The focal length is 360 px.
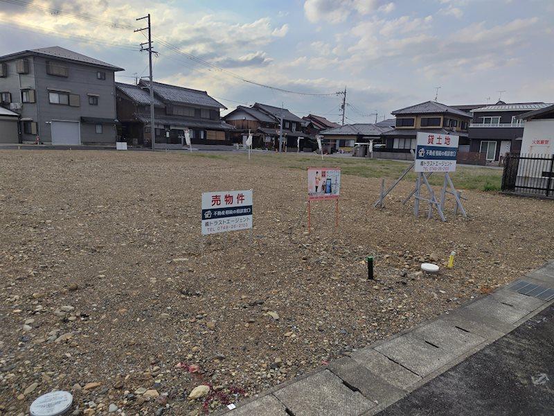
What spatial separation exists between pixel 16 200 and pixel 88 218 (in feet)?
8.21

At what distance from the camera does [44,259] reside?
5215mm

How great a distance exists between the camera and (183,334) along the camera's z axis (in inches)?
144

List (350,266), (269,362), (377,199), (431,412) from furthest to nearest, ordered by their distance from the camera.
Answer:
(377,199) > (350,266) > (269,362) > (431,412)

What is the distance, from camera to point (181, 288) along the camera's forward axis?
4.64m

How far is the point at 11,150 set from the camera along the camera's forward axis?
22.9 m

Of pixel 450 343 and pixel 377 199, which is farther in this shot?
pixel 377 199

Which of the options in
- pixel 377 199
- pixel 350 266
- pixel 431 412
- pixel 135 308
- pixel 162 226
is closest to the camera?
pixel 431 412

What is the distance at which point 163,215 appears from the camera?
814cm

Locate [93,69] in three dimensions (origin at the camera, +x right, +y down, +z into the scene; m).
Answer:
(-19.32, -14.57, 37.94)

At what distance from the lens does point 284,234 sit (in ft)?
23.9

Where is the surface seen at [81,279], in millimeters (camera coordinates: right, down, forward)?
(-2550, 925, 4688)

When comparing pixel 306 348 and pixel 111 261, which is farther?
pixel 111 261

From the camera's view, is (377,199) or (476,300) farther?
(377,199)

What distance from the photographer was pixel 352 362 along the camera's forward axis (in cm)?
335

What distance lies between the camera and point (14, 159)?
53.6 ft

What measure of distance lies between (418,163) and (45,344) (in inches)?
334

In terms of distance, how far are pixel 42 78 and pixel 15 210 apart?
33619mm

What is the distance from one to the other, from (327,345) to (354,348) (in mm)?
270

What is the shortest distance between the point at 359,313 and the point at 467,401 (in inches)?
62.7

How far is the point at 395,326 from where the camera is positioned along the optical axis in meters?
4.08

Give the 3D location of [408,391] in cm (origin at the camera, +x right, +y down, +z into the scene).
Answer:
(109, 152, 298)

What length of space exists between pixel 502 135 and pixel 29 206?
4428 cm
